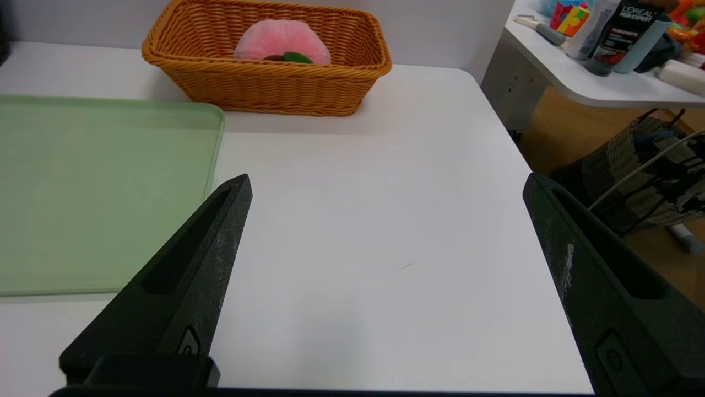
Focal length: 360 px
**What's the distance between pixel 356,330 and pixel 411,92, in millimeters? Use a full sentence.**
The Euclidean distance from pixel 356,330 to pixel 411,92 measures 395 mm.

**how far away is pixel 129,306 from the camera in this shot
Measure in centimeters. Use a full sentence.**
Pixel 129,306 sits 6.8 cm from the camera.

